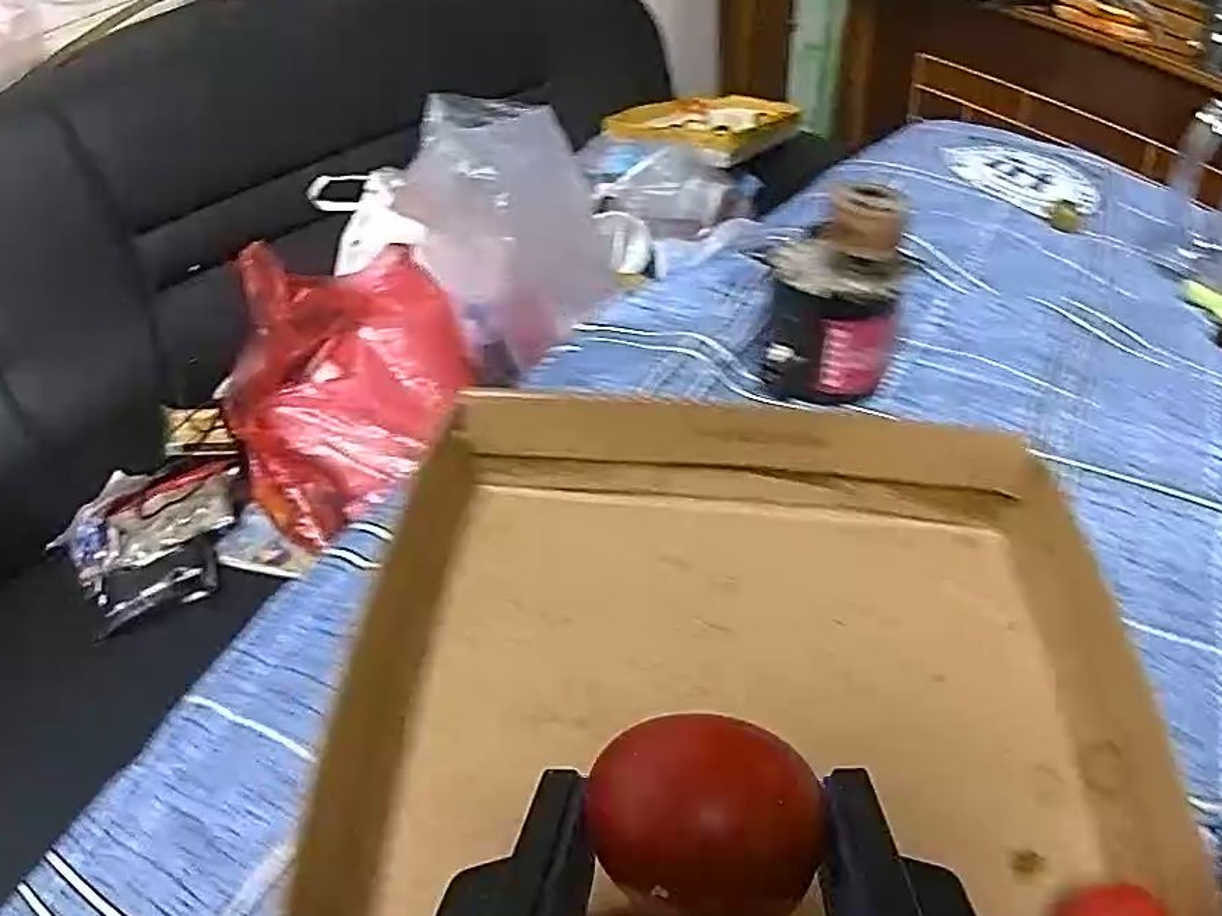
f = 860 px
Along the image's vertical axis, the round red fruit at pixel [705, 842] is displaced from the cardboard box at pixel [745, 474] in this direction: down.
depth from camera, the round red fruit at pixel [705, 842] vs the cardboard box at pixel [745, 474]: closer
